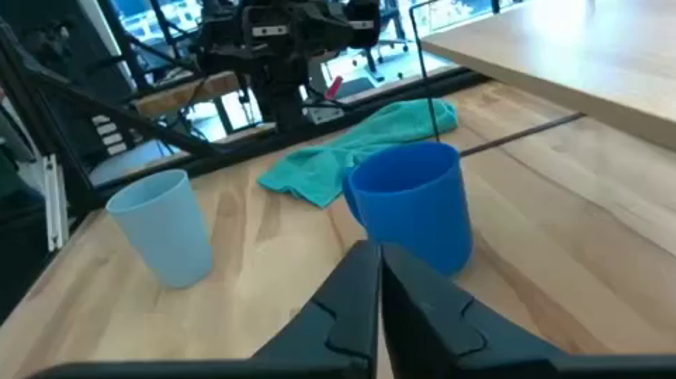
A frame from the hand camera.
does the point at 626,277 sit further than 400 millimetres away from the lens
no
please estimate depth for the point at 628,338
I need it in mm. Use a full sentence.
The range from the camera to the point at 628,338 is 271 millimetres.
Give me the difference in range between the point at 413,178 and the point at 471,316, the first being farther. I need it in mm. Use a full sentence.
Measured from the camera, the point at 413,178 sits behind the point at 471,316 by 324 millimetres.
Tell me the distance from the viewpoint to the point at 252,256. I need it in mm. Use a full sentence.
The point at 252,256 is at a depth of 481 millimetres.
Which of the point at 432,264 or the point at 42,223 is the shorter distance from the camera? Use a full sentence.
Between the point at 42,223 and the point at 432,264, the nearer to the camera turns out to be the point at 432,264.
